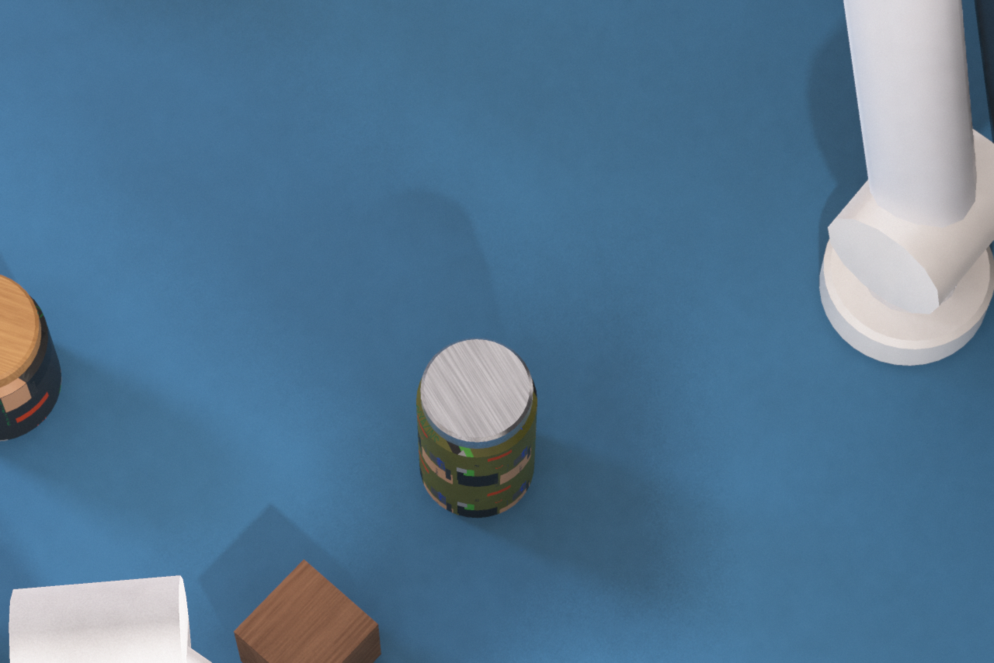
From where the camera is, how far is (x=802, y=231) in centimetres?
203.5

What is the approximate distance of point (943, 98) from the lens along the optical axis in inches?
69.57

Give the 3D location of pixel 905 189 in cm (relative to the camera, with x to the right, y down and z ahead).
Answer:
(23.8, -8.3, 183.8)

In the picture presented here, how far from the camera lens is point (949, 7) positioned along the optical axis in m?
1.707

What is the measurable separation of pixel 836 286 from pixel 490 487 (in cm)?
26.2

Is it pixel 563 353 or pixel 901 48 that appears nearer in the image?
pixel 901 48

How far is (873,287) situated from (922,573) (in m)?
0.179

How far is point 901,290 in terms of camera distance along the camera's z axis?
1910 millimetres

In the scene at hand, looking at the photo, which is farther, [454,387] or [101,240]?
[101,240]

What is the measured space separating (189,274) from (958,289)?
0.489 meters

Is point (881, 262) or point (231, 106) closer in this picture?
point (881, 262)

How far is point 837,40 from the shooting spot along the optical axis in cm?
208.9

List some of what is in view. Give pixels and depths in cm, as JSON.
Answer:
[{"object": "cube", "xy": [307, 625], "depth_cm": 186.8}]

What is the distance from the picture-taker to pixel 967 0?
6.895 ft

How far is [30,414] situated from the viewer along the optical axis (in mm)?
1953

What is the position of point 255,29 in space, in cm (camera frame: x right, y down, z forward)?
(-16.0, -20.0, 209.0)

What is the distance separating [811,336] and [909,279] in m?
0.130

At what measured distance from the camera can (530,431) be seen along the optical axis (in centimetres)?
186.9
